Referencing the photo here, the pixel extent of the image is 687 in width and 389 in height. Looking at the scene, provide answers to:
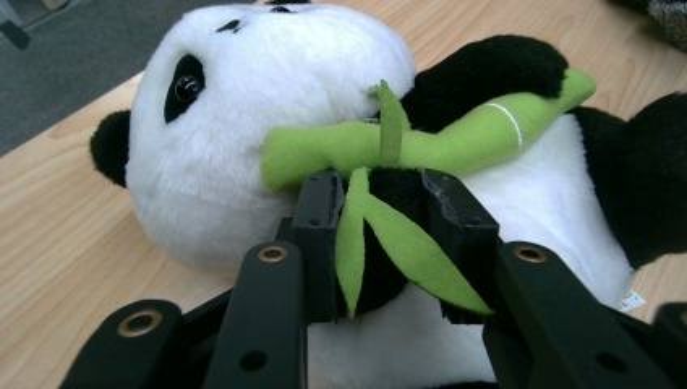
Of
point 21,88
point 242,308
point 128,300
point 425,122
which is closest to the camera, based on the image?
point 242,308

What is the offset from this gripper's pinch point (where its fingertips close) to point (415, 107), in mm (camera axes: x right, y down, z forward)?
(19, -36, 27)

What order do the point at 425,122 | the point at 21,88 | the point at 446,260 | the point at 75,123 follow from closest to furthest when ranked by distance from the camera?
1. the point at 446,260
2. the point at 425,122
3. the point at 75,123
4. the point at 21,88

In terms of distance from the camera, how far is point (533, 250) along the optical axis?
71 mm

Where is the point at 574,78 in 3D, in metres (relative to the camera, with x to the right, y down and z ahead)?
(0.080, -0.040, 0.120)

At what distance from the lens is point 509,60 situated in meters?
0.12

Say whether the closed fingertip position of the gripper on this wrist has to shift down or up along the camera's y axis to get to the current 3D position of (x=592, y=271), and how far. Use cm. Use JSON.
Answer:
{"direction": "down", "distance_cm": 1.9}

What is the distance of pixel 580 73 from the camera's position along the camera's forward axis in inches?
4.86

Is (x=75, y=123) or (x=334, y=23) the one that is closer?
(x=334, y=23)

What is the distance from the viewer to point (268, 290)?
61 millimetres

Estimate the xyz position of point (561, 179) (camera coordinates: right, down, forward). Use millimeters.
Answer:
(71, -5, 114)

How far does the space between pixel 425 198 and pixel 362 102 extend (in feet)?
0.15

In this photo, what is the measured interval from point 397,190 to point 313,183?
22 millimetres

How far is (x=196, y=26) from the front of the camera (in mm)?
130

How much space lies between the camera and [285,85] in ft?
0.38

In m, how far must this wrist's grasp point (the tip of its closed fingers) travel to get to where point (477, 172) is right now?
0.03

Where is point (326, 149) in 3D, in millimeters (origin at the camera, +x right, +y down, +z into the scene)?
(-5, -14, 109)

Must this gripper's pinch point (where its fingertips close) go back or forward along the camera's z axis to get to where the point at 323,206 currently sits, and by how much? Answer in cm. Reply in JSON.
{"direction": "back", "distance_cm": 3.1}

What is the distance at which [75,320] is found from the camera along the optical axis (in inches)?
6.93

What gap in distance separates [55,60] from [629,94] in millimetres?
1366

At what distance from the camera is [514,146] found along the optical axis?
0.364 feet

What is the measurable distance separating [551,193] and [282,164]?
0.09m

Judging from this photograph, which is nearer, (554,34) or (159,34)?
(554,34)

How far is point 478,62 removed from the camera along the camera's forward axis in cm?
12.3

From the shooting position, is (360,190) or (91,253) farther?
(91,253)

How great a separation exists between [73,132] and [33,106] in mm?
1047

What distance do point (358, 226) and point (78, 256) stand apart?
0.18 m
